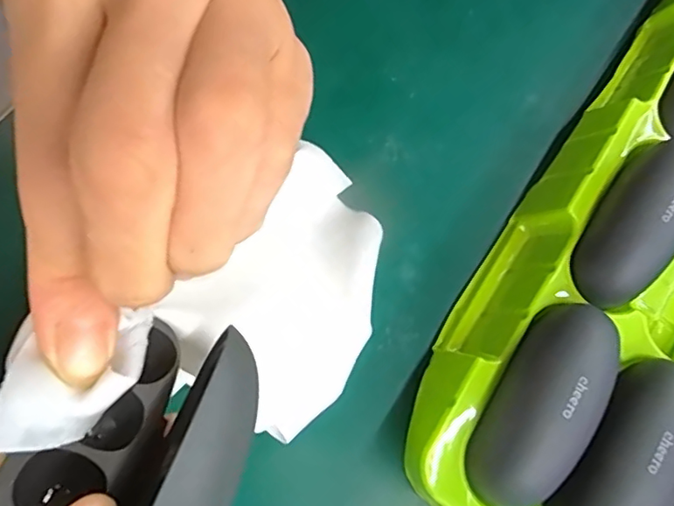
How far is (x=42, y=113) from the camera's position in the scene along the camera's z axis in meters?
0.108

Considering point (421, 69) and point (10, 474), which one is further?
point (421, 69)

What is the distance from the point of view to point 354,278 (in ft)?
0.645

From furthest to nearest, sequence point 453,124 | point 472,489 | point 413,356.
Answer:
point 453,124, point 413,356, point 472,489

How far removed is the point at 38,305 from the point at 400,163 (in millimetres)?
151

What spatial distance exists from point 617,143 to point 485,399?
4.19 inches

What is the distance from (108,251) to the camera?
0.102 meters

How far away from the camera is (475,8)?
25.6 centimetres

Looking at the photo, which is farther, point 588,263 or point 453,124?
point 453,124

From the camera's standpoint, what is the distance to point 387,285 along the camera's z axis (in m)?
0.214

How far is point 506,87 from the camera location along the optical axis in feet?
0.796

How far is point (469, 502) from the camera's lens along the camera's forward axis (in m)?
0.168

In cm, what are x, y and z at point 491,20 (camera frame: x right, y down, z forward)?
(6.9, -10.4, 25.2)

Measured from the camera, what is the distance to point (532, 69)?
0.799 feet

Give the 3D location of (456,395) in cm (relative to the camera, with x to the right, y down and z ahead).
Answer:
(3.8, 4.5, 17.8)

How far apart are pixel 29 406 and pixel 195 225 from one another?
0.052 m

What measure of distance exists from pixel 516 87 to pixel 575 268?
0.300ft

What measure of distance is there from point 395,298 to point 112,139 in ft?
0.455

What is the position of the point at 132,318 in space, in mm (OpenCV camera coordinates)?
(-47, 15, 130)

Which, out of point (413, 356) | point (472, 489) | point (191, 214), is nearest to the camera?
point (191, 214)

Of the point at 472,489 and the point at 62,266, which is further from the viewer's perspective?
the point at 472,489

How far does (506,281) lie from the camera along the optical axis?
21.1cm

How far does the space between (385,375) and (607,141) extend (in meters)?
0.119
